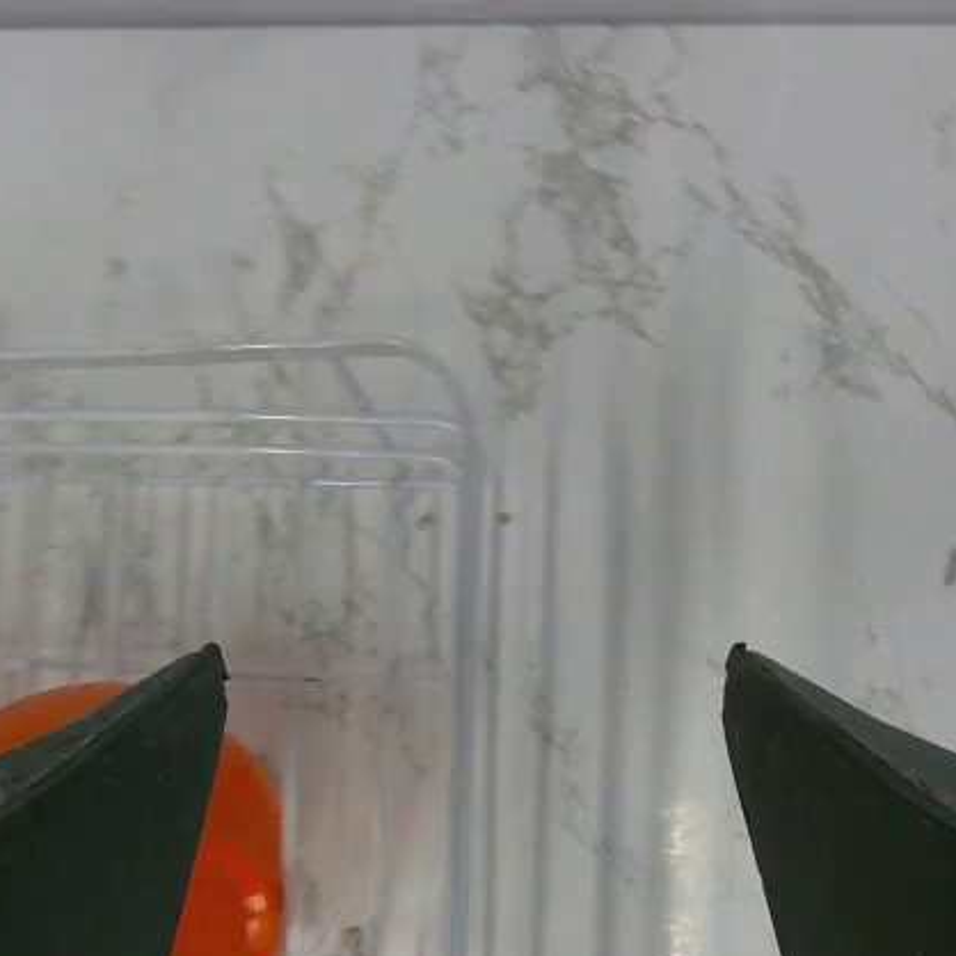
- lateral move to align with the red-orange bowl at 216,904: Left 6.0 centimetres.
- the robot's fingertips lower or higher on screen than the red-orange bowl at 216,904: Higher.
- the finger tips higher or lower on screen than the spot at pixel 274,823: Higher.
